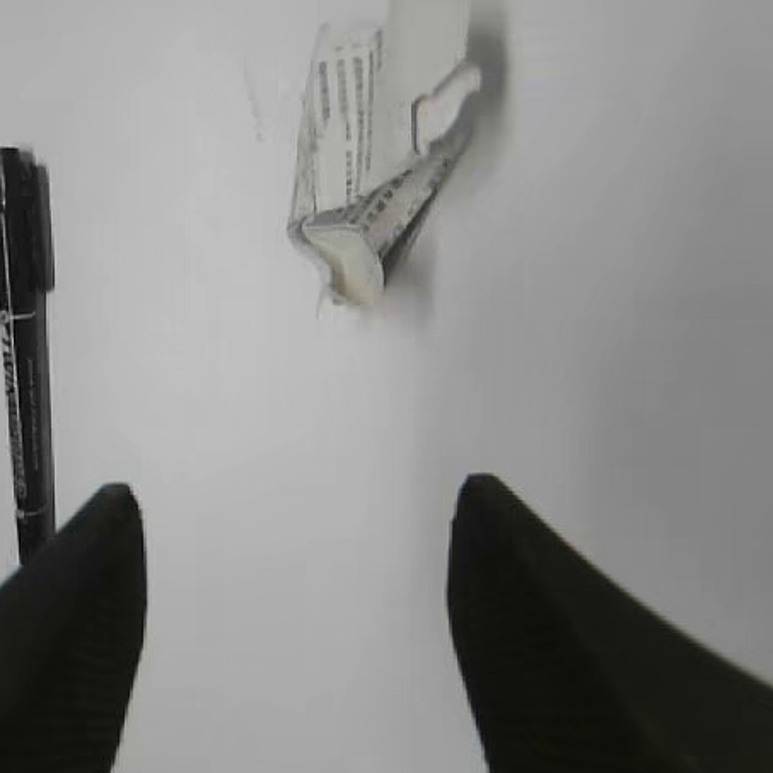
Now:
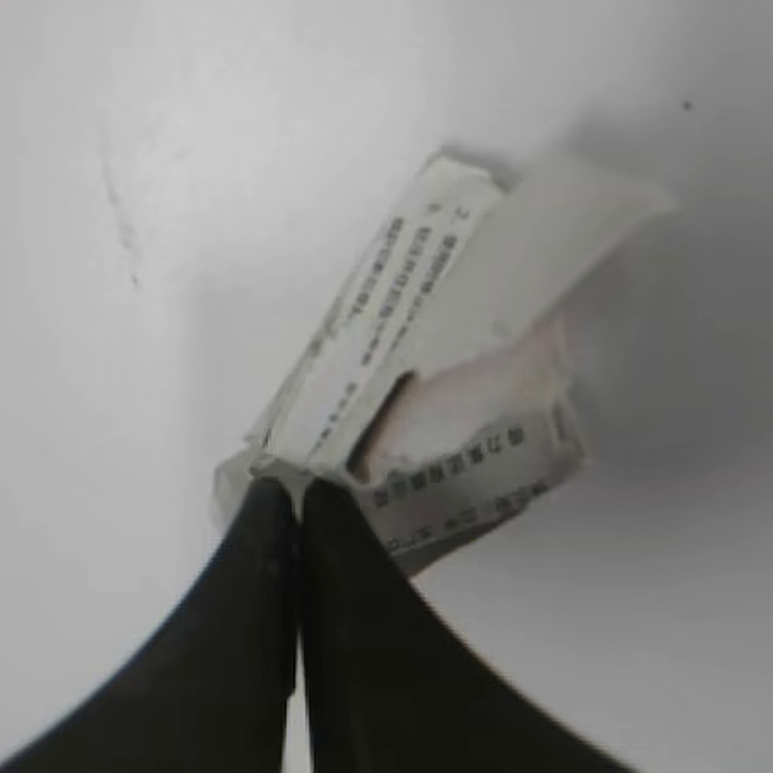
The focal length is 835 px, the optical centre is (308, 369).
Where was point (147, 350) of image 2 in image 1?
[261, 179]
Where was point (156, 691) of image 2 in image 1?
on the gripper
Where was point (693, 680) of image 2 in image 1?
[596, 382]
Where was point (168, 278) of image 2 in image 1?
[276, 133]
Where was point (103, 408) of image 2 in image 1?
[231, 220]
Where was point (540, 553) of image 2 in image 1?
[497, 299]
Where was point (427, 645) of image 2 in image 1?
on the gripper
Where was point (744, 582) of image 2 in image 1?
[619, 308]
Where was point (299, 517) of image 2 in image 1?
on the gripper
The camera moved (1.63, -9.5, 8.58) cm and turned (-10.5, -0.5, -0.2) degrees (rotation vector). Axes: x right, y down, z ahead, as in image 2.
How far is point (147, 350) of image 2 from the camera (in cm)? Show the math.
Same point in image 1: (261, 179)
Lens distortion: small
Without the rotation = (261, 179) rotated by (10.5, 0.5, 0.2) degrees = (267, 9)
Disparity in y = 9 - 350 = -341 px
Pixels from centre = 9 - 369 = -360 px
Depth = (focal length · move down - pixels from centre · move ahead) / disparity = (835 · (-9.5) - (-360) · 8.58) / (-341) = (-7932.5 - (-3088.8)) / (-341) = -4843.7 / (-341) = 14.2 cm
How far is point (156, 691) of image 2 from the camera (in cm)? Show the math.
Same point in image 1: it moves with the camera, so can't triangulate
Depth ≈ 7.0 cm
